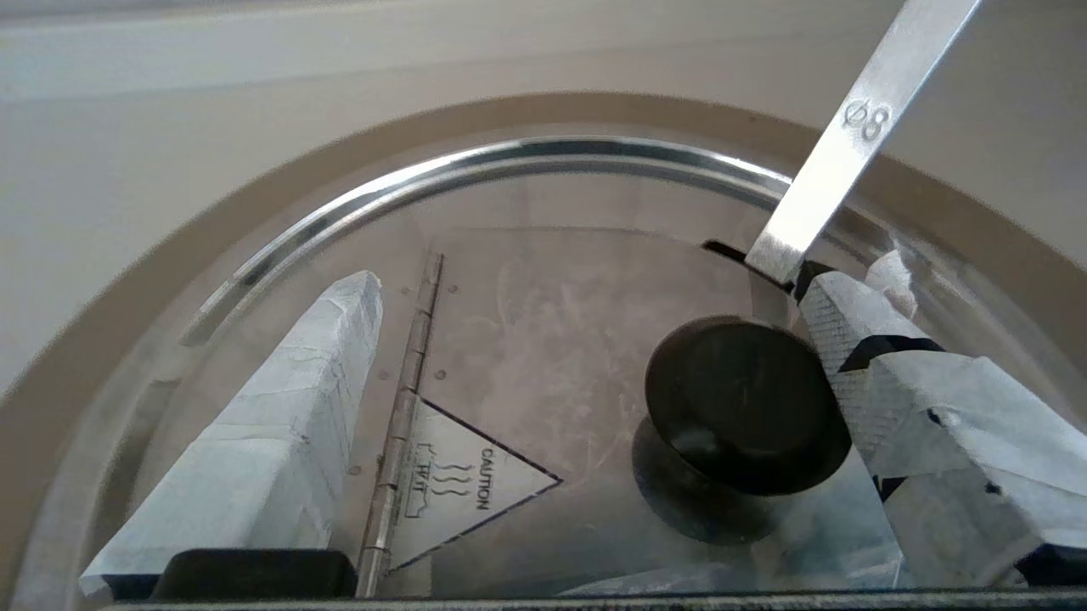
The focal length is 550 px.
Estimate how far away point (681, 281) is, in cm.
16.5
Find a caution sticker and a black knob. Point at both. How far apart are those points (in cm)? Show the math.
Caution sticker: pixel (463, 484), depth ≈ 12.8 cm
Black knob: pixel (747, 404), depth ≈ 11.3 cm
Gap across the image ≈ 6.4 cm
Depth gap = 12.8 - 11.3 = 1.5 cm
Total distance = √(gap across the image² + depth gap²) = √(6.4² + 1.5²) = 6.6 cm
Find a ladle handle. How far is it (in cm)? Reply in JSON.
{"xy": [857, 144], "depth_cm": 14.3}
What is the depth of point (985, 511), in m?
0.07
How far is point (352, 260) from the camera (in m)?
0.17
